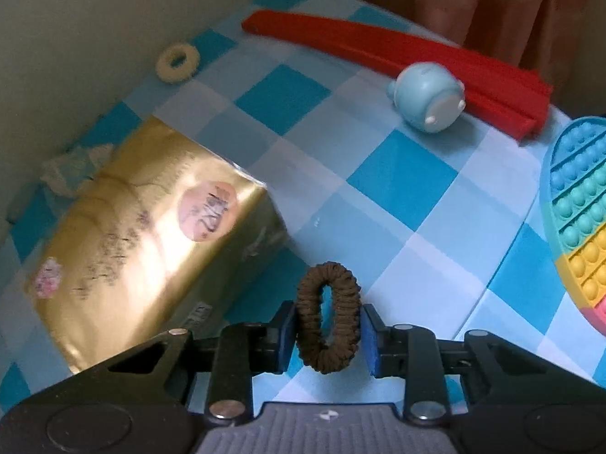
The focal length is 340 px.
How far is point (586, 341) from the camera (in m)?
0.169
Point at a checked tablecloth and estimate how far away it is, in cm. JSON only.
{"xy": [404, 180], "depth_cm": 21.0}
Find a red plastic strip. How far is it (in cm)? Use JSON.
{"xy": [386, 43], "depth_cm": 23.5}
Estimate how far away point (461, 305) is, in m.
0.182
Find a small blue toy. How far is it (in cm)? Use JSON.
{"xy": [427, 102], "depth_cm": 19.0}
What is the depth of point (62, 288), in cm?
12.9
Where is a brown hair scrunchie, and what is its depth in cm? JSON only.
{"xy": [307, 321], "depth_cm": 14.3}
